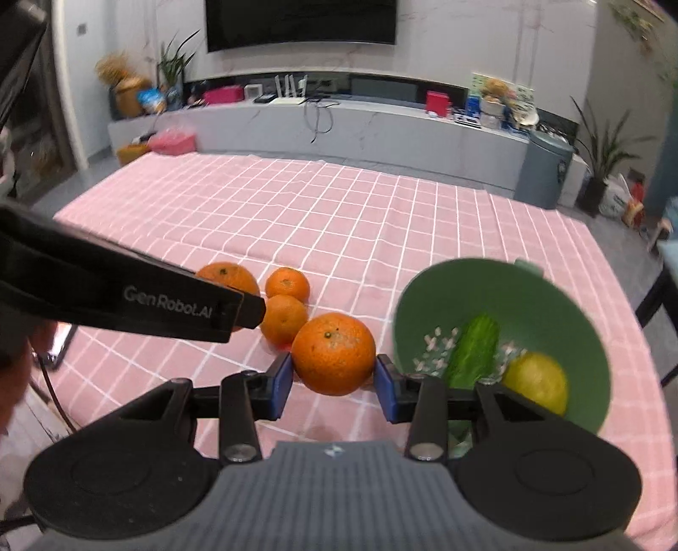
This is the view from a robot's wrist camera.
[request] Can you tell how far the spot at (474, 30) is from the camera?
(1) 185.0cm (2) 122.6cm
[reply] (2)
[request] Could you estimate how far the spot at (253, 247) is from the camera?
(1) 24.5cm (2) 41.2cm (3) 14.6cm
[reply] (2)
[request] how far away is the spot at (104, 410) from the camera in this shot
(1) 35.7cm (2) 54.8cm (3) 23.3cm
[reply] (3)
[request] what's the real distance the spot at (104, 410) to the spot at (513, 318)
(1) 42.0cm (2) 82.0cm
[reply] (1)
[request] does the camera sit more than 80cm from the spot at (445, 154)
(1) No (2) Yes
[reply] (2)
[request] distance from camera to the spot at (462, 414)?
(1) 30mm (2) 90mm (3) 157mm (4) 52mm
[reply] (2)
